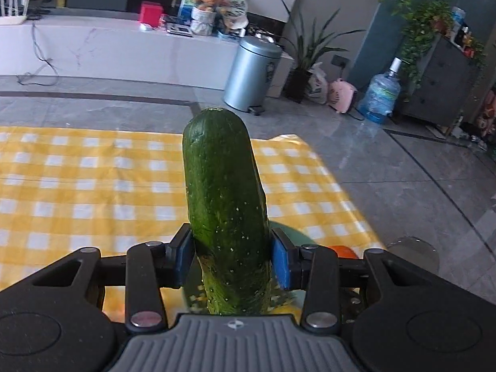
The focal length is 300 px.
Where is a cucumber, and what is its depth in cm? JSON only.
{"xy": [225, 194], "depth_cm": 12.0}
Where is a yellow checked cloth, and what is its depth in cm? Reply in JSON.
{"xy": [5, 202], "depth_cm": 34.3}
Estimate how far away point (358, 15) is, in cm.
205.7
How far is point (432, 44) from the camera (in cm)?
208.2
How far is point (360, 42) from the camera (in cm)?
224.5
